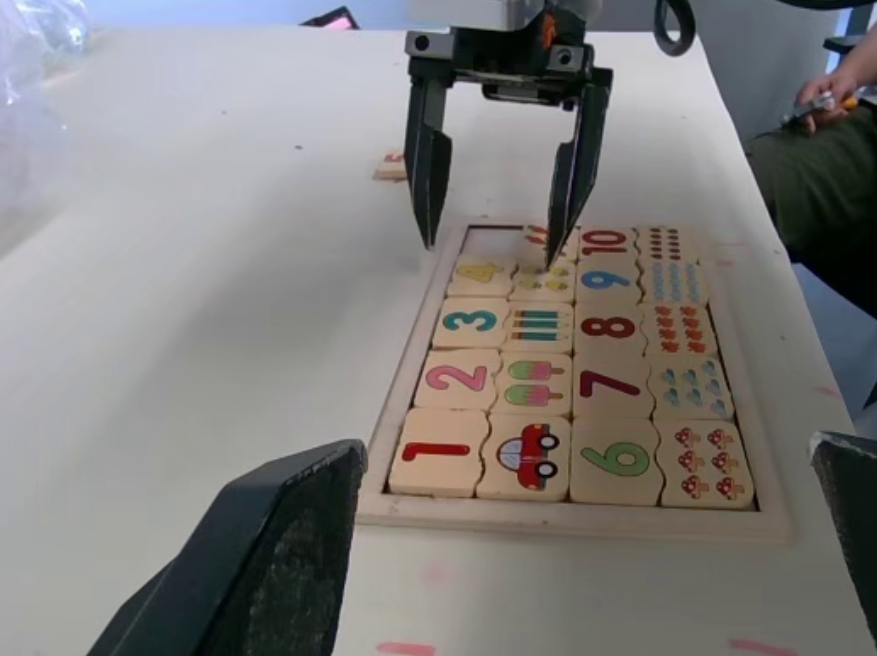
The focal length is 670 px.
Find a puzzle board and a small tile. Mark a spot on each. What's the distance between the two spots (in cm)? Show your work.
Puzzle board: pixel (570, 397), depth ~ 23.9 cm
Small tile: pixel (525, 453), depth ~ 21.9 cm
Difference across the image ~ 2.4 cm
Depth difference = 23.9 - 21.9 = 2.0 cm
Total distance = sqrt(difference across the image**2 + depth difference**2) = sqrt(2.4**2 + 2.0**2) = 3.1 cm
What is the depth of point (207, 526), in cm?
6.7
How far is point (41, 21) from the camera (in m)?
0.592
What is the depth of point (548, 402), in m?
0.238
